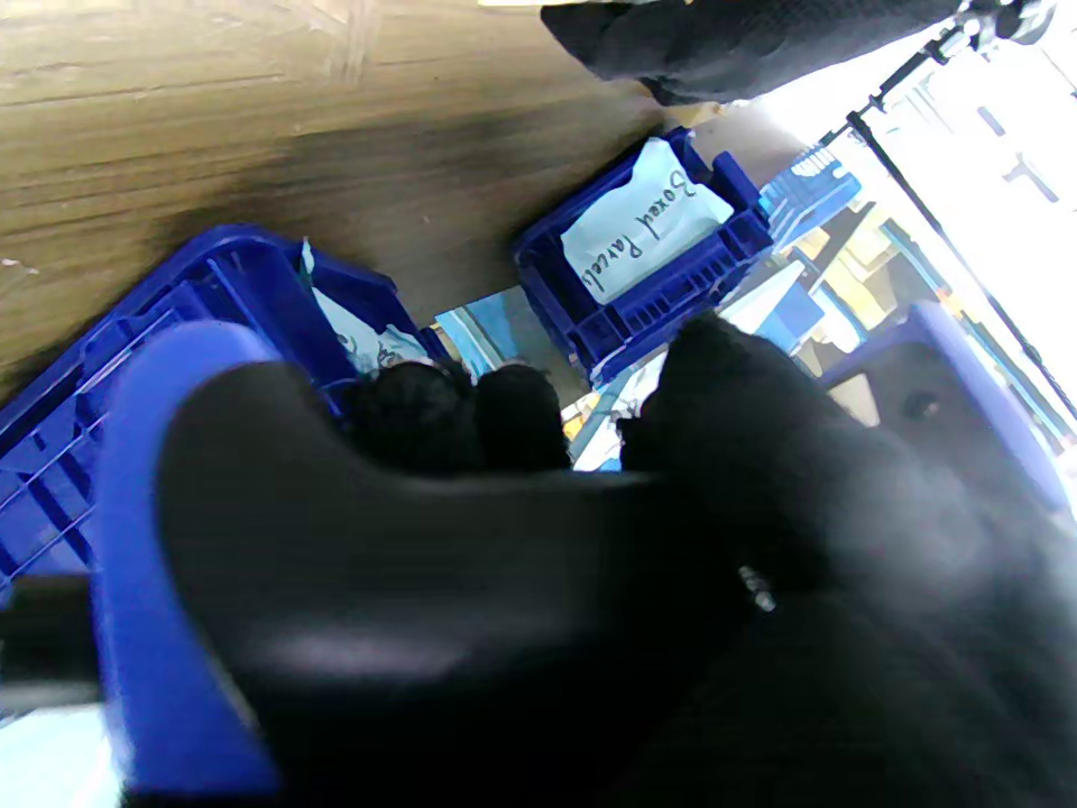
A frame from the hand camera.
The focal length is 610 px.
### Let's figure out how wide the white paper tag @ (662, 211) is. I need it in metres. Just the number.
0.080

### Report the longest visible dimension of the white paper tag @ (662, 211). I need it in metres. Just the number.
0.122

